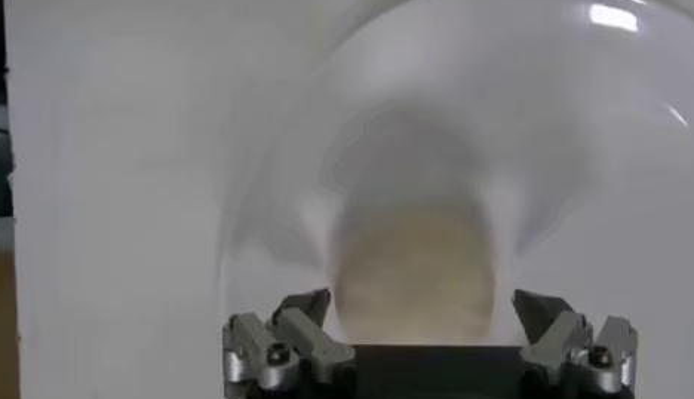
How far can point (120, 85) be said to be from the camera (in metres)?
0.269

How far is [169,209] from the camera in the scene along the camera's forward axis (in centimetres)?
26.4

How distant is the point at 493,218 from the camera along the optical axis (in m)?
0.250

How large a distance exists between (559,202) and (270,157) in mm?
152

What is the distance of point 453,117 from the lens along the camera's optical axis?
24.8 cm

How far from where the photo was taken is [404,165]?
0.251 m

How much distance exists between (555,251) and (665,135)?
0.086 meters

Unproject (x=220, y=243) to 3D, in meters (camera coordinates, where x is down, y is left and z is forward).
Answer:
(0.023, 0.065, 0.262)

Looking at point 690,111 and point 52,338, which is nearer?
point 690,111

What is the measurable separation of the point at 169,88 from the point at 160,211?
6.5 cm

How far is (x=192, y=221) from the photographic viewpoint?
0.864 ft

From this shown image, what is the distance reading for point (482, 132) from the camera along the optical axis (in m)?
0.248

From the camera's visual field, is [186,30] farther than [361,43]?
Yes

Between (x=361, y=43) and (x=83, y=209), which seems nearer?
(x=361, y=43)

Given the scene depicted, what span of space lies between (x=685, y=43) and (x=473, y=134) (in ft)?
0.386

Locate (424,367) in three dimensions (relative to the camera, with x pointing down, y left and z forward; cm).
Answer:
(5.3, -2.5, 15.5)

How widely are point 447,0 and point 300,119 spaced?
0.308 feet

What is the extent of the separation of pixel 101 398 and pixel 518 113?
10.18 inches

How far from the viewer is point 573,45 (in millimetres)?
237

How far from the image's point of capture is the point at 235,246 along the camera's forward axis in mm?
250

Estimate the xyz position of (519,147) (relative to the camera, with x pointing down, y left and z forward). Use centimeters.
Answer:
(-2.7, -9.2, 24.8)
